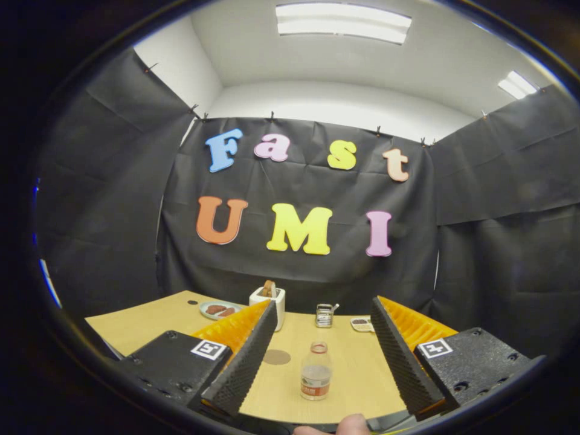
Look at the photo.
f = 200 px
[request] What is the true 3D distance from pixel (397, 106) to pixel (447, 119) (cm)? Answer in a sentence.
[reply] The estimated distance from pixel (447, 119) to pixel (397, 106) is 70.0 cm.
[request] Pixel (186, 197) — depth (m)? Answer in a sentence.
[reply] The camera is separated from pixel (186, 197) by 1.248 m.
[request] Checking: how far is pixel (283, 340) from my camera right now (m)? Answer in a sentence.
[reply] From the lens, pixel (283, 340) is about 0.550 m away.
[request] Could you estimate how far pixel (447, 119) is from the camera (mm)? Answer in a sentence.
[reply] Along the camera's viewing axis, pixel (447, 119) is 1490 mm out.
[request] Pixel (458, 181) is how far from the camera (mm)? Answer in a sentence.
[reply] Along the camera's viewing axis, pixel (458, 181) is 864 mm out.
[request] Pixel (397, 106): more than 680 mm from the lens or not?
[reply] Yes
